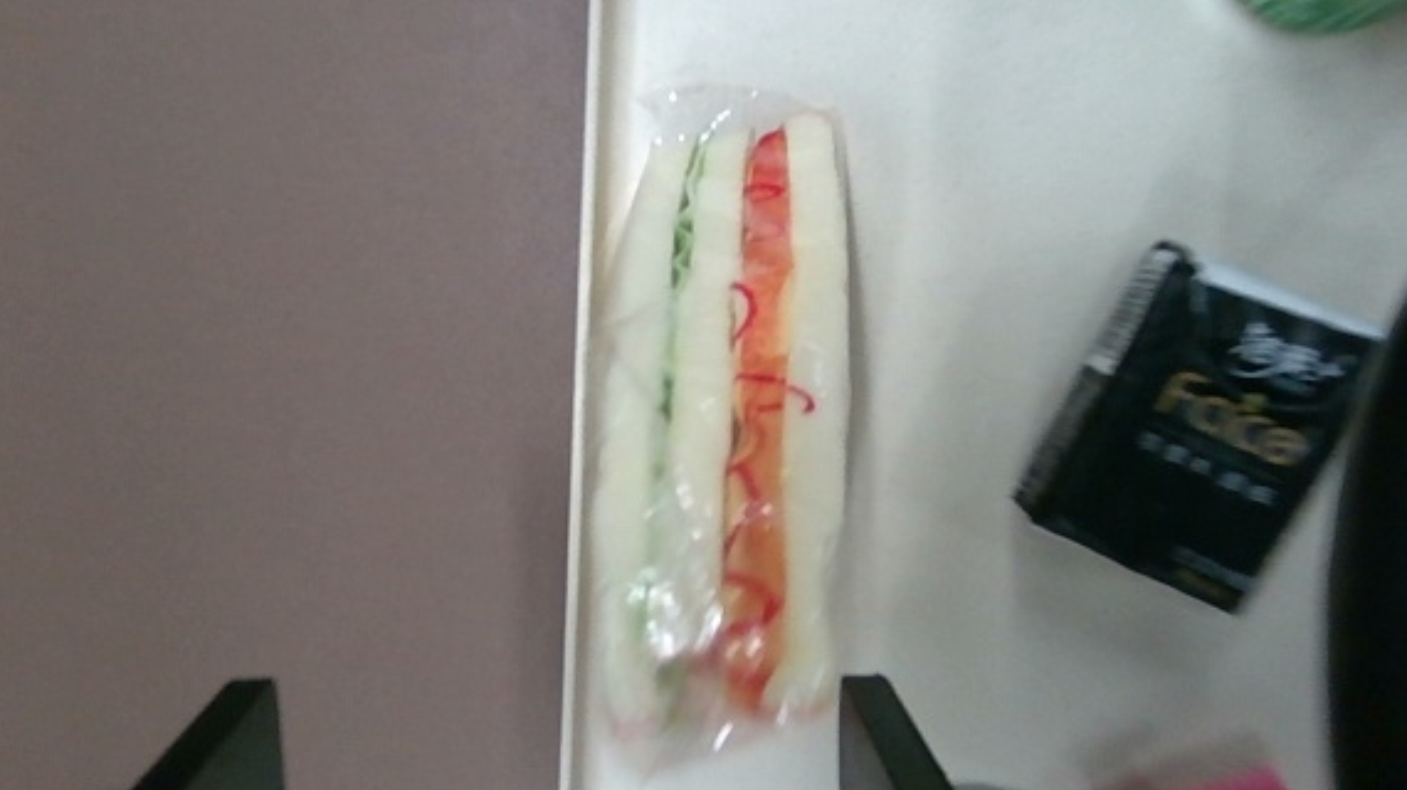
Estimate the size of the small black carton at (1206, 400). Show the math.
Real size ≈ 6.8 cm
Endpoints: (1128, 568), (1259, 289)
Size in pixels = √((1259 − 1128)² + (568 − 289)²) = 308 px
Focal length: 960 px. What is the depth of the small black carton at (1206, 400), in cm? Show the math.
Depth = focal length × real size / size in pixels = 960 × 6.8 / 308 = 21.2 cm
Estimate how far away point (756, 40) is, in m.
0.24
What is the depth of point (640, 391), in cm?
25.1
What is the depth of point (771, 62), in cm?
24.1
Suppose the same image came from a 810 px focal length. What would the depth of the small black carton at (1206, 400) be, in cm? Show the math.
Depth = focal length × real size / size in pixels = 810 × 6.8 / 308 = 17.9 cm
